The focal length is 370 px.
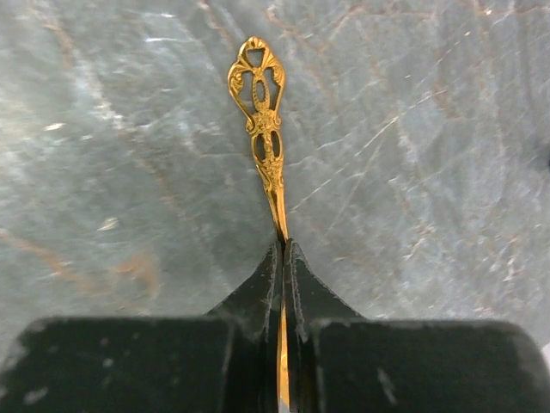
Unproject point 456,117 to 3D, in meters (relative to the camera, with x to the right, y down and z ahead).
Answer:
(0.088, -0.043, 0.176)

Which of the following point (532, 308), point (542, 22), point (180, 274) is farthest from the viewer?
point (532, 308)

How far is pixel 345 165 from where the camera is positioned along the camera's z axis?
0.156m

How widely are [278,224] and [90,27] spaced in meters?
0.089

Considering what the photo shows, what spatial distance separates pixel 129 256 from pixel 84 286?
1.7 centimetres

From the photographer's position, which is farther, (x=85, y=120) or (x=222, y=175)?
(x=222, y=175)

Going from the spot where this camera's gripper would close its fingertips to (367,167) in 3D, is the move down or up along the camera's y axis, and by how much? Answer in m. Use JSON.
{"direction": "up", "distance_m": 0.034}

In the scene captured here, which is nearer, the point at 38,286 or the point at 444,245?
the point at 38,286

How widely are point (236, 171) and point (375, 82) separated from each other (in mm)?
67

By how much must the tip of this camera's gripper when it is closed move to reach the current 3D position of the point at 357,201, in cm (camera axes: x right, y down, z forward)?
(3.3, -1.9, 1.6)

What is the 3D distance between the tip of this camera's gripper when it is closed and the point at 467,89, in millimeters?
117

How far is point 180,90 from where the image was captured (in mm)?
117

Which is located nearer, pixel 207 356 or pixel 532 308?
pixel 207 356

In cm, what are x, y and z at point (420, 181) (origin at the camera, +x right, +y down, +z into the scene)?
(7.2, -1.2, 18.0)

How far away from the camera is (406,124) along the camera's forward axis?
0.536 ft

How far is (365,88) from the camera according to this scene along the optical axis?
0.482 ft

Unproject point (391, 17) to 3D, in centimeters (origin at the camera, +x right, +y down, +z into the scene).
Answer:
(4.5, -7.3, 14.1)

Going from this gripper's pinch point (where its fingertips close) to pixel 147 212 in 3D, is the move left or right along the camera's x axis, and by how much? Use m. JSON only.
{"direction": "left", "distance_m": 0.046}

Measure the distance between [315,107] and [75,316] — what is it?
0.114 metres

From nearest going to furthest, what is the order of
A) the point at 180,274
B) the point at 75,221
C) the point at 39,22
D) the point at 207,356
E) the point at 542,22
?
the point at 207,356 < the point at 39,22 < the point at 75,221 < the point at 180,274 < the point at 542,22

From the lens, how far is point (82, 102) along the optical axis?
0.106 m

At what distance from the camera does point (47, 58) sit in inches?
3.92

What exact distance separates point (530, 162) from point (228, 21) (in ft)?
0.657

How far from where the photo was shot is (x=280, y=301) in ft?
0.292

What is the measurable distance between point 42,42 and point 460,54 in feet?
0.524

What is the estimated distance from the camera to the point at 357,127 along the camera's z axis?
15.2cm

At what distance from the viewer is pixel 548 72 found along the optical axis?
0.197 meters
